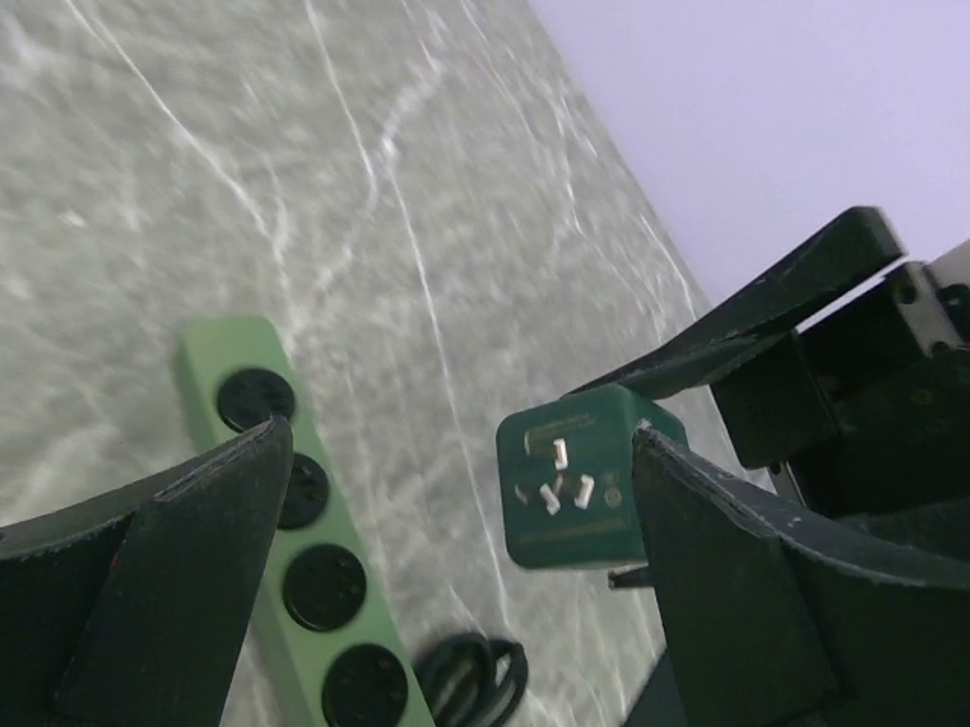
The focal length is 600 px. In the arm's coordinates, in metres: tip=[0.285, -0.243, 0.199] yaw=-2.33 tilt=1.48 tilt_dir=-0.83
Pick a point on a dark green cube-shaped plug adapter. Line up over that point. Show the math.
Dark green cube-shaped plug adapter: at (567, 447)
Spot straight below the gripper: (227, 571)
Offset right in the image ≈ 0.056 m
Offset up in the image ≈ 0.020 m
Image right, in the arm's axes = (cos(yaw), sin(yaw)) = (cos(-2.33), sin(-2.33)) = (-0.688, -0.725)
Image up, in the arm's axes = (-sin(yaw), cos(yaw)) = (0.725, -0.688)
Move = offset right × image right + offset up × image up = 0.056 × (-0.688, -0.725) + 0.020 × (0.725, -0.688) = (-0.024, -0.054) m
New position = tip + move = (0.285, -0.243) + (-0.024, -0.054) = (0.261, -0.297) m
Distance to move = √((-0.024)² + (-0.054)²) = 0.059 m
Already lined up (within 0.02 m)? 0.059 ≥ 0.02, so no
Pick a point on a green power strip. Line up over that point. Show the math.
Green power strip: at (335, 655)
Spot straight below the gripper: (227, 571)
Offset right in the image ≈ 0.037 m
Offset up in the image ≈ -0.036 m
Image right, in the arm's axes = (cos(yaw), sin(yaw)) = (cos(-2.33), sin(-2.33)) = (-0.688, -0.725)
Image up, in the arm's axes = (-sin(yaw), cos(yaw)) = (0.725, -0.688)
Move = offset right × image right + offset up × image up = 0.037 × (-0.688, -0.725) + (-0.036) × (0.725, -0.688) = (-0.052, -0.002) m
New position = tip + move = (0.285, -0.243) + (-0.052, -0.002) = (0.233, -0.245) m
Distance to move = √((-0.052)² + (-0.002)²) = 0.052 m
Already lined up (within 0.02 m)? 0.052 ≥ 0.02, so no
